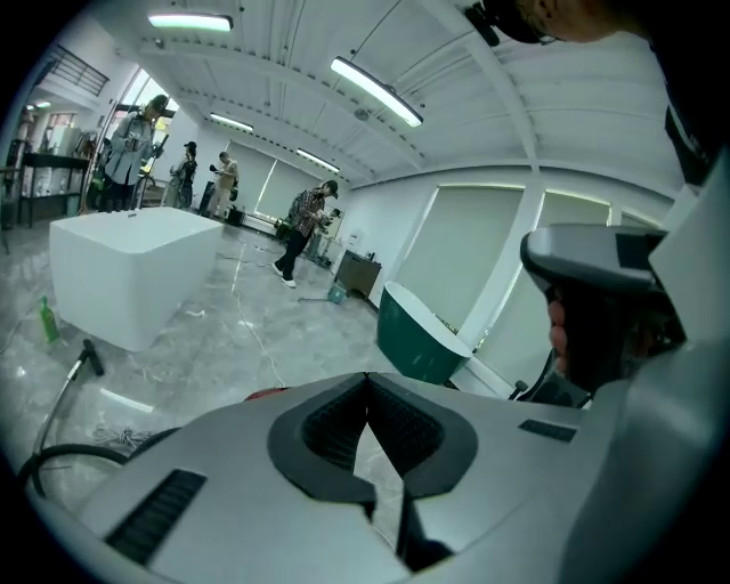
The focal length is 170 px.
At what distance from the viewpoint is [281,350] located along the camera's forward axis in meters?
1.182

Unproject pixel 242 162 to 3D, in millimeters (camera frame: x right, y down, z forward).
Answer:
(-3554, -3728, 3675)

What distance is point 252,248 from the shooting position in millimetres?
3255

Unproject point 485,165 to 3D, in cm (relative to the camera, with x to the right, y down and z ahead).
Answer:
(179.9, -187.5, 193.4)

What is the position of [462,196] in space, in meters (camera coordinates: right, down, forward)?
(1.526, -1.479, 2.299)

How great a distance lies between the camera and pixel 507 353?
1.471 meters

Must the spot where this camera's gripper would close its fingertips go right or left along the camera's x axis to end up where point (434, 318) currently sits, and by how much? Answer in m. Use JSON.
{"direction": "right", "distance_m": 0.830}

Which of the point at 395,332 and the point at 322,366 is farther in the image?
the point at 395,332

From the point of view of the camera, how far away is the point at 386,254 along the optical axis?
3270mm

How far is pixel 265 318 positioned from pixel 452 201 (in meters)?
3.057

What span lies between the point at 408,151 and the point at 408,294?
247.9cm

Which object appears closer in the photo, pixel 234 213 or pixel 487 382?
pixel 487 382

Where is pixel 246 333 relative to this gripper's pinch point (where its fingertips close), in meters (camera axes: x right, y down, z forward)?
(-0.904, 0.272, 1.031)

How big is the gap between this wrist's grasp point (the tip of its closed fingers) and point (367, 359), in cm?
161.9

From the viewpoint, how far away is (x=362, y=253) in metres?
3.980

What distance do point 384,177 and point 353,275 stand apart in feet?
8.922

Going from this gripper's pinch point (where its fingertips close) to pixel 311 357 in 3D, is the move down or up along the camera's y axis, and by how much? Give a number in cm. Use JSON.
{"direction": "down", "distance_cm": 47.6}

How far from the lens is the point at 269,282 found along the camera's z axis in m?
2.169

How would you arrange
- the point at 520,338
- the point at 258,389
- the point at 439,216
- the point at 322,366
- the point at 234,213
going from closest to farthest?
the point at 258,389 < the point at 322,366 < the point at 520,338 < the point at 439,216 < the point at 234,213

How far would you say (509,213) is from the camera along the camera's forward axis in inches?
66.49

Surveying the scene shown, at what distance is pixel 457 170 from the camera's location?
2329 millimetres

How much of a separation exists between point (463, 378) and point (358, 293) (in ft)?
8.150

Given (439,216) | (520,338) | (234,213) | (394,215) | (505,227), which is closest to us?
(520,338)

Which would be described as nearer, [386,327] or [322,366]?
[322,366]

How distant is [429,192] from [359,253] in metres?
2.035

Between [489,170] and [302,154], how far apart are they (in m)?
4.041

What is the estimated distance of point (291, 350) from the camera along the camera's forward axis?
1.239 metres
